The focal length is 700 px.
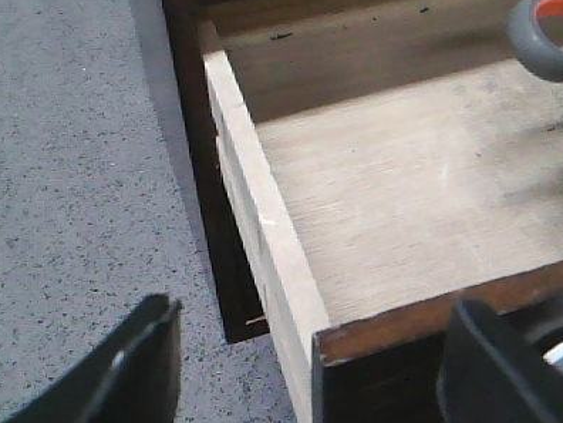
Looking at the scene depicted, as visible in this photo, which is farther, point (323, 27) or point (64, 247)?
point (64, 247)

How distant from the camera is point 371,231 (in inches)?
11.11

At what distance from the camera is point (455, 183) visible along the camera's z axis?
29.5cm

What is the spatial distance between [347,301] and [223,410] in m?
0.128

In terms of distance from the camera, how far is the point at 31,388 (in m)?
0.377

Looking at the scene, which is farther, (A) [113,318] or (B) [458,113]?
(A) [113,318]

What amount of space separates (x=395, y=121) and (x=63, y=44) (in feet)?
1.321

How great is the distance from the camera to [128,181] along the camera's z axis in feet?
1.596

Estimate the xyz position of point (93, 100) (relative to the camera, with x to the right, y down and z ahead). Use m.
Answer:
(-0.149, -0.088, 0.558)

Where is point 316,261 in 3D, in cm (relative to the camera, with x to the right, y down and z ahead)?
(1.4, 1.9, 27.5)

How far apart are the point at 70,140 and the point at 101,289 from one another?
152mm

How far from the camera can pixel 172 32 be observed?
0.254 meters

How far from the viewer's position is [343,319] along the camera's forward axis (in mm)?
258

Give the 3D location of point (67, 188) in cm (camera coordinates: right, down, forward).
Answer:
(-14.5, -1.6, 48.6)

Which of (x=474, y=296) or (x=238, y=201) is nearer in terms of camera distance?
(x=474, y=296)

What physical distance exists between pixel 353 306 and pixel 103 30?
1.526 ft

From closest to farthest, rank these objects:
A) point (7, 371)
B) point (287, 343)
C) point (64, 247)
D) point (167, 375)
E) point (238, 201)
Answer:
point (167, 375)
point (287, 343)
point (238, 201)
point (7, 371)
point (64, 247)

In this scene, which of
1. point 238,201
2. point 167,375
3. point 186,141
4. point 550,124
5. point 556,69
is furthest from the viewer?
point 550,124

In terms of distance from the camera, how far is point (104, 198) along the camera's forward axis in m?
0.475

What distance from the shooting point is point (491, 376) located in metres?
0.092

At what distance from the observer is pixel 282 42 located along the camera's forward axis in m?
0.349

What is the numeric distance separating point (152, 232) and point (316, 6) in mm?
183

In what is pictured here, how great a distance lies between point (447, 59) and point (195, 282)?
19.2 cm
